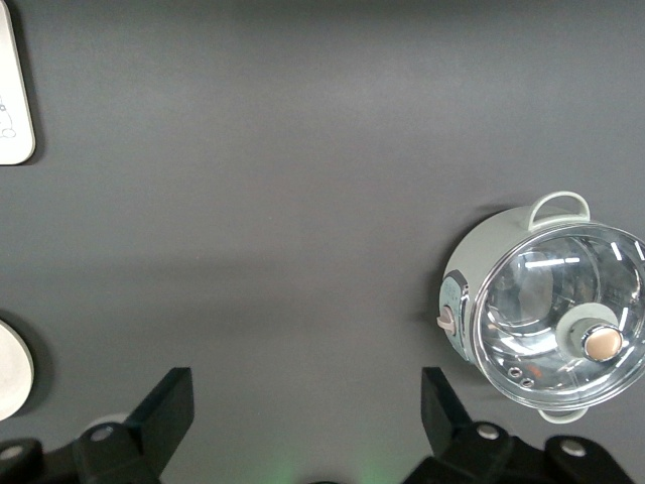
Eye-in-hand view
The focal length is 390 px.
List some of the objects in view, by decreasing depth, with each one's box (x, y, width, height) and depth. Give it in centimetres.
white round object: [0, 321, 34, 99], 59.9 cm
white electric cooking pot: [437, 192, 208, 232], 55.3 cm

